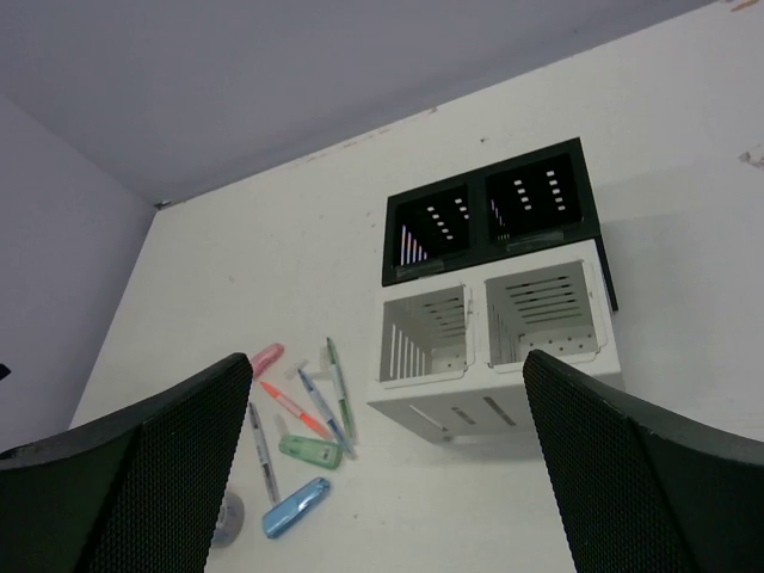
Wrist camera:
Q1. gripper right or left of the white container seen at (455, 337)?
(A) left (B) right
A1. (A) left

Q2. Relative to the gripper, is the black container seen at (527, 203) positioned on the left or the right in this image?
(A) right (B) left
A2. (A) right

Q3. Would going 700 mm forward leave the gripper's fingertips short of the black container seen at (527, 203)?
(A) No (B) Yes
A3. (A) No

